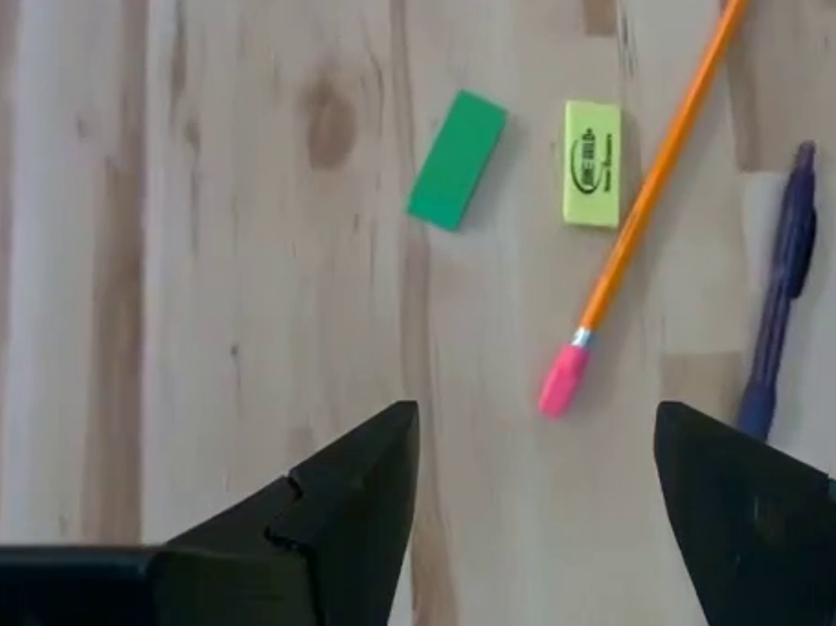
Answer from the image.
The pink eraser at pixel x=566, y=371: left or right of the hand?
right
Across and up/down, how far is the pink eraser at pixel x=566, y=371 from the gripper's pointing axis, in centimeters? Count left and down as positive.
-1.5, 3.0
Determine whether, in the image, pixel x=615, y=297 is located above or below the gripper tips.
above
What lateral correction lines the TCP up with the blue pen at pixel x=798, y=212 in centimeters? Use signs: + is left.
-10.5
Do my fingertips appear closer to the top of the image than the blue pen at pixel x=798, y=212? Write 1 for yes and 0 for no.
0
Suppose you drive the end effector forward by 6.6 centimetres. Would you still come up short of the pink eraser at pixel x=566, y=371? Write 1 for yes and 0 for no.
1
